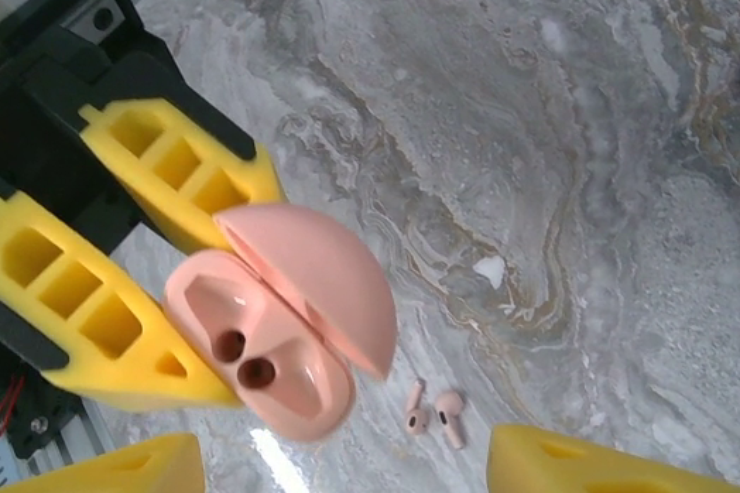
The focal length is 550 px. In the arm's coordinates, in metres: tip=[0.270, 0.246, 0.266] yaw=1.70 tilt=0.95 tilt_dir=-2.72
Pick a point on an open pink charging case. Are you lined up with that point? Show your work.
Open pink charging case: at (294, 329)
Where the gripper would land if lowered straight down: (518, 483)
Offset right in the image ≈ -0.009 m
Offset up in the image ≈ 0.022 m
Image right, in the arm's axes = (cos(yaw), sin(yaw)) = (cos(1.70), sin(1.70)) = (-0.129, 0.992)
Image up, in the arm's axes = (-sin(yaw), cos(yaw)) = (-0.992, -0.129)
Move = offset right × image right + offset up × image up = -0.009 × (-0.129, 0.992) + 0.022 × (-0.992, -0.129) = (-0.021, -0.012) m
New position = tip + move = (0.270, 0.246) + (-0.021, -0.012) = (0.249, 0.234) m
Distance to move = √((-0.021)² + (-0.012)²) = 0.024 m
Lined up (within 0.02 m)? 0.024 ≥ 0.02, so no
